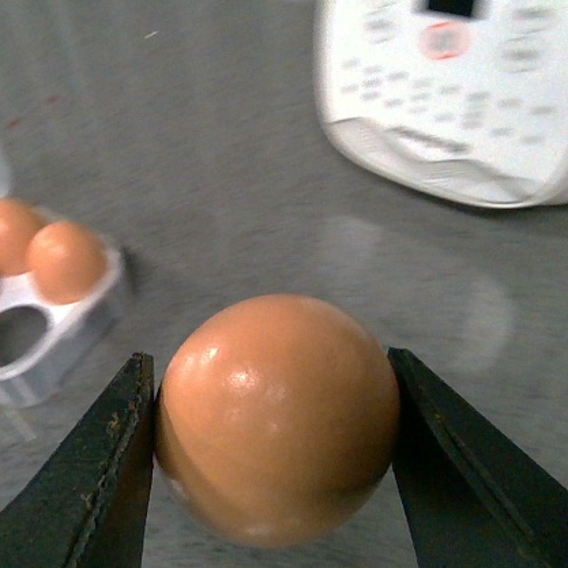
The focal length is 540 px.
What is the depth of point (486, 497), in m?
0.066
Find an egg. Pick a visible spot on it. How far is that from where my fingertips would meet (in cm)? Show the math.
Where the fingertips would meet: at (256, 369), depth ≈ 10.0 cm
Egg: at (277, 418), depth ≈ 8.3 cm
Forward = object depth − fingertip depth = 8.3 − 10.0 = -1.7 cm
Right of the fingertips ≈ 0.2 cm
Down from the fingertips ≈ 0.4 cm
Distance = √(forward² + right² + down²) = √((-1.7)² + 0.2² + 0.4²) = 1.8 cm
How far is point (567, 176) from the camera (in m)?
0.262
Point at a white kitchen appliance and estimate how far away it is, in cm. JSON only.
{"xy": [482, 40], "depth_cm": 24.3}
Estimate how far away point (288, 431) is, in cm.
8.3
